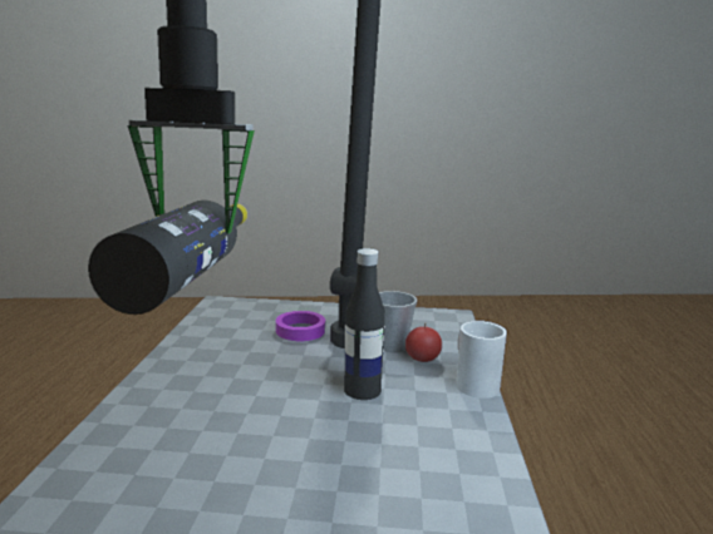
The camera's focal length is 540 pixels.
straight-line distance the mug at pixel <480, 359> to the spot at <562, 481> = 149.2 cm
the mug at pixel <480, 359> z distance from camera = 84.4 cm
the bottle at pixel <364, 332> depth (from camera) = 81.1 cm
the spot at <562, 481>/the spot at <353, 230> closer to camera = the spot at <353, 230>
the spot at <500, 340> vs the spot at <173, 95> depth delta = 27.3 cm
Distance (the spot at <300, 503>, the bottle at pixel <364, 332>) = 26.4 cm
